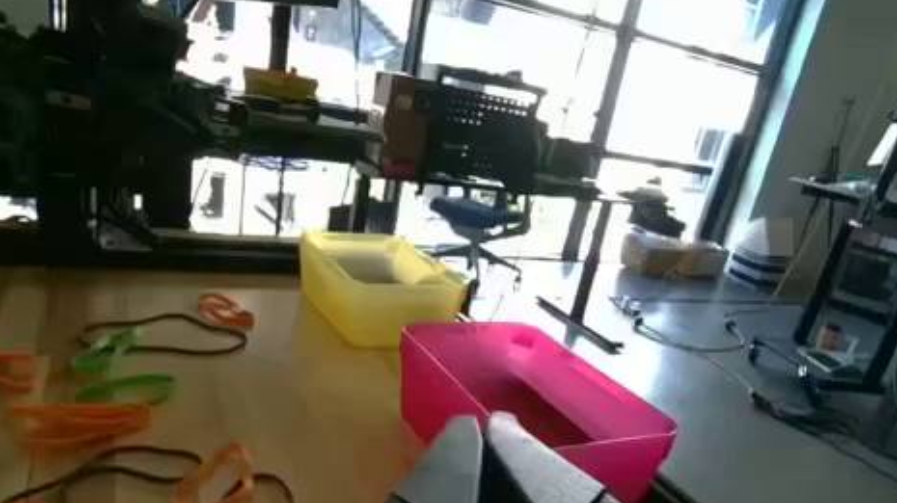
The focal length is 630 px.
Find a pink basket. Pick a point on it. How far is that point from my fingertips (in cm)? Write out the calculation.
Where the fingertips would meet: at (488, 441), depth ≈ 10.9 cm
Pink basket: at (481, 369), depth ≈ 52.7 cm
Ahead = object depth - fingertip depth = 52.7 - 10.9 = 41.8 cm
Right of the fingertips ≈ 3.5 cm
Down from the fingertips ≈ 1.1 cm
Straight-line distance = √(ahead² + right² + down²) = √(41.8² + 3.5² + 1.1²) = 42.0 cm
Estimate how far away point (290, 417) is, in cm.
45.4
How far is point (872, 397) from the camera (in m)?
3.020
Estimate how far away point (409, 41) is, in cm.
357.5
